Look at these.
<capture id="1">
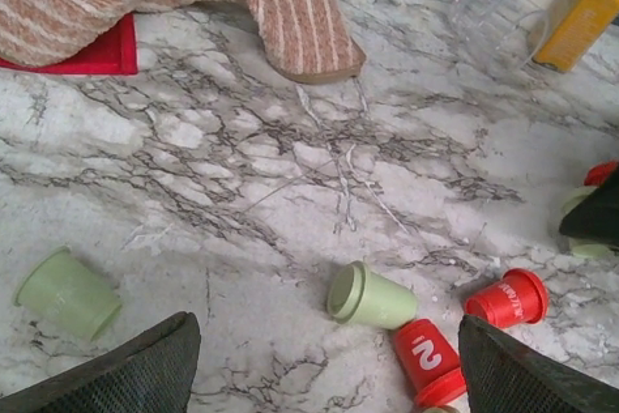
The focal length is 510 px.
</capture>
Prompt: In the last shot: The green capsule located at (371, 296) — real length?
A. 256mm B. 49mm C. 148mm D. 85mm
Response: B. 49mm

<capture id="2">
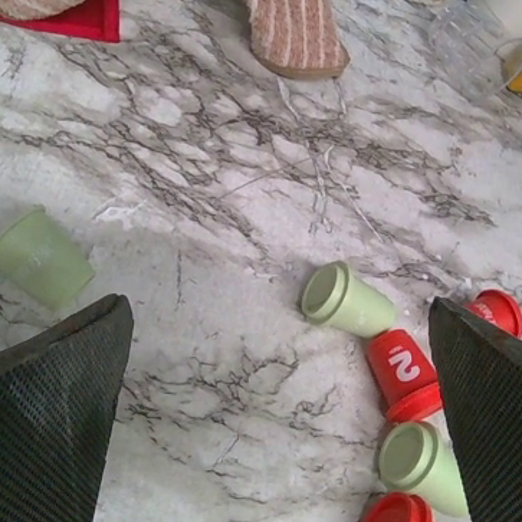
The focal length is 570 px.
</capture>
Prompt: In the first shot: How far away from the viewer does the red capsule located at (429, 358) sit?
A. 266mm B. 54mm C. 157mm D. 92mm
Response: A. 266mm

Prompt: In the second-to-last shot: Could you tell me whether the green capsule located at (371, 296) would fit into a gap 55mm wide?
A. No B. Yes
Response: B. Yes

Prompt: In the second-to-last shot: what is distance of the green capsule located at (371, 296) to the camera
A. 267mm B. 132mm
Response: A. 267mm

